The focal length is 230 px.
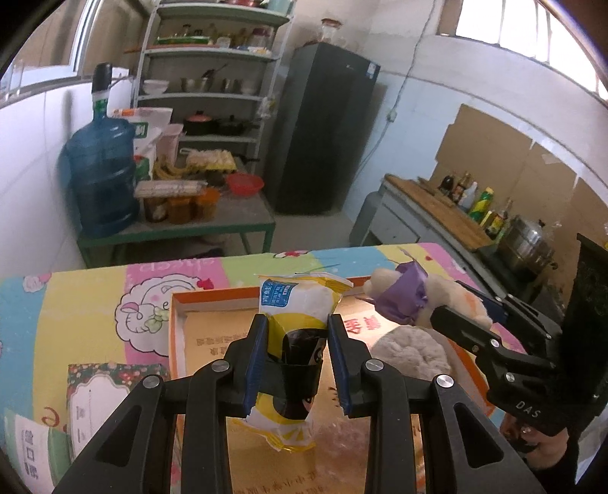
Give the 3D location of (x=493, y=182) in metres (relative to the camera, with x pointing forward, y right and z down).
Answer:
(0.949, 1.114, -0.443)

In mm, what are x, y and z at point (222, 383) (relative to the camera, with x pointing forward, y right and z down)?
(71, -27, 43)

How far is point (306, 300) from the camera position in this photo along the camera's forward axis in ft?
0.388

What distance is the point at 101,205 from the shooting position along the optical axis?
57.0cm

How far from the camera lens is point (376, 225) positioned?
123.2 cm

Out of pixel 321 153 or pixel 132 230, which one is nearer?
pixel 132 230

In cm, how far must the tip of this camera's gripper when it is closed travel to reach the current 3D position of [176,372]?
10.6

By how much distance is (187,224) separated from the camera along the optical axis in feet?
2.554

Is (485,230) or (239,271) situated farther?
(485,230)

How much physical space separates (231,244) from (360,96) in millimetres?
1466

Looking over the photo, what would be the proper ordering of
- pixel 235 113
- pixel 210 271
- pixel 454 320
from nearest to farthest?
pixel 454 320, pixel 210 271, pixel 235 113

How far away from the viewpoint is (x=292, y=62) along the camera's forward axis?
4.736ft

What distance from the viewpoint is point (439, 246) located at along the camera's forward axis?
48.0 centimetres

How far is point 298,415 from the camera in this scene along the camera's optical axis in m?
0.103

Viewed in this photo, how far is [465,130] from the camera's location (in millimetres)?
1032

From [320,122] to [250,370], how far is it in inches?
71.68

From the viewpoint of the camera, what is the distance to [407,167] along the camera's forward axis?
1.539 meters

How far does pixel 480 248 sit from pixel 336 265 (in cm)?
75.4

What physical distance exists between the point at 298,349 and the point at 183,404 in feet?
0.204

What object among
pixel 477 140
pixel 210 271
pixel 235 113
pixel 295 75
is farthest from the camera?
pixel 235 113

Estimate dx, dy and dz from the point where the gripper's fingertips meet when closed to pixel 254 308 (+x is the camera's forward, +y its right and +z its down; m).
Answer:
(0.101, -0.046, 0.014)

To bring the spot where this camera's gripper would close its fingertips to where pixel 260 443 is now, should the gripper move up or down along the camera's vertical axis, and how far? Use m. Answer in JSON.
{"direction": "down", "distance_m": 0.105}

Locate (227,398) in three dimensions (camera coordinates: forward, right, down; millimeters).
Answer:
(66, -24, 46)

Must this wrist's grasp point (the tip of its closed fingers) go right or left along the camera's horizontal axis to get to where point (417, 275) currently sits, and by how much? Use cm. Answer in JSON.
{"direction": "right", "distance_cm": 7.6}

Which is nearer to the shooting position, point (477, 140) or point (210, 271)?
point (210, 271)

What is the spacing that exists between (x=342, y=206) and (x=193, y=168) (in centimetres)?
158.4

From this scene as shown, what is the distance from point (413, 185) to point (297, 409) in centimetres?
126.5
